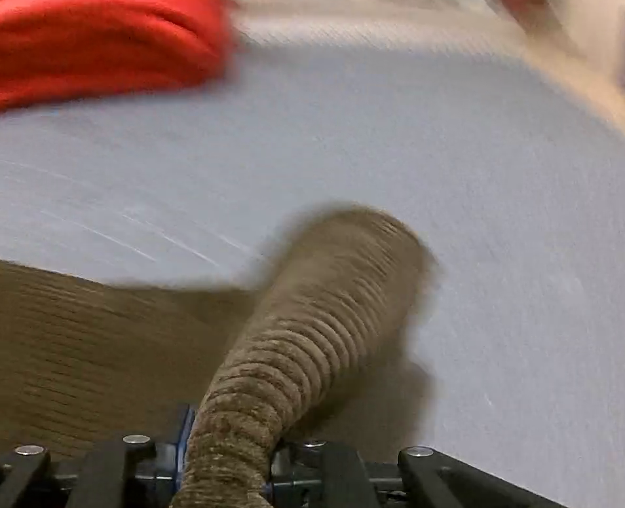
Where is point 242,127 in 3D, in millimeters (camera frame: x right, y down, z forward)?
(-98, -185, 698)

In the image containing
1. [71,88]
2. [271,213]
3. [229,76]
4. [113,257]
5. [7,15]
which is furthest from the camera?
[229,76]

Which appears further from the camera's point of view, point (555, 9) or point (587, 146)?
point (555, 9)

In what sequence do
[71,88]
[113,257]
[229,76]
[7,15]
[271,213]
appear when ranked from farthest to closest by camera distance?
[229,76] > [71,88] > [7,15] > [271,213] > [113,257]

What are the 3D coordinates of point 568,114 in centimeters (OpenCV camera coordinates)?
(51.2, -27.8, 85.0)

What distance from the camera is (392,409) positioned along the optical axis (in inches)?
10.27

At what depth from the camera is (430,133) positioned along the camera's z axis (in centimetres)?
68.9

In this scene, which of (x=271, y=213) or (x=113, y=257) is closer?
(x=113, y=257)

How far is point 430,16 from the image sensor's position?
1.271 m

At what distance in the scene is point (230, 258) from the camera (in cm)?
41.6

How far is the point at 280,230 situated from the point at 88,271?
0.177 m

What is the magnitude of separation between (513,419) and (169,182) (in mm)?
432

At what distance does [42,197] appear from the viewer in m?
0.522

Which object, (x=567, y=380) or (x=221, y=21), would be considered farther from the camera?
(x=221, y=21)

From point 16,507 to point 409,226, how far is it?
17.24 inches

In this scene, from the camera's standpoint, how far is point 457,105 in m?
0.818

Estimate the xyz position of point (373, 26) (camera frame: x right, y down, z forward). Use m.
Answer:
(0.194, -0.641, 1.289)

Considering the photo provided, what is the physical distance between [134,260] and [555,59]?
1225 mm

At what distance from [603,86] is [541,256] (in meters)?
0.779

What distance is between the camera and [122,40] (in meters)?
0.765

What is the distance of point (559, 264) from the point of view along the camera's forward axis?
428 millimetres

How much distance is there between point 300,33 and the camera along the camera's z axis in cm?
129.6

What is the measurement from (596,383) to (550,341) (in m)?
0.050
